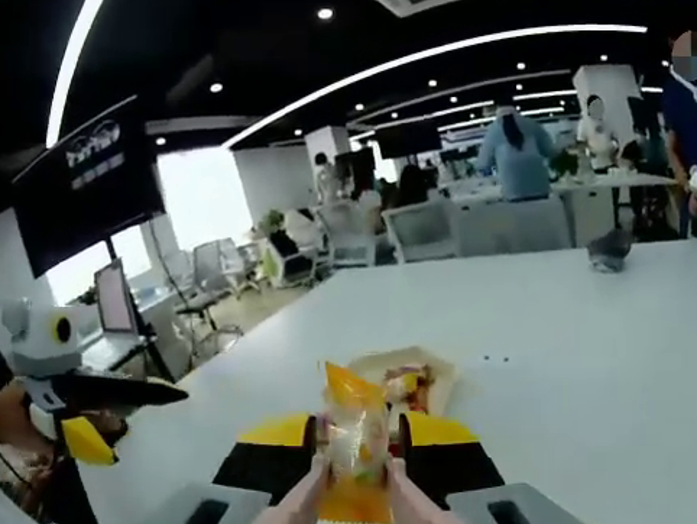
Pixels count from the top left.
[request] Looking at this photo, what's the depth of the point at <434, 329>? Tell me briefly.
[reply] Looks like 62.5 centimeters.
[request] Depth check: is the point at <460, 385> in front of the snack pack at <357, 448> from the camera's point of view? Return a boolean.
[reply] False
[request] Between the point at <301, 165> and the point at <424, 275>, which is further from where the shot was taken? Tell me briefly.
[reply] Probably the point at <301, 165>.
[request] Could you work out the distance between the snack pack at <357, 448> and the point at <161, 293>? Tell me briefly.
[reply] Just about 247.5 centimeters.
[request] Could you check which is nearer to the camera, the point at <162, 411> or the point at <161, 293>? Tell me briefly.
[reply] Going with the point at <162, 411>.
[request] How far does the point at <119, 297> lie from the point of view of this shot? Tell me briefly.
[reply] About 73.5 centimeters.
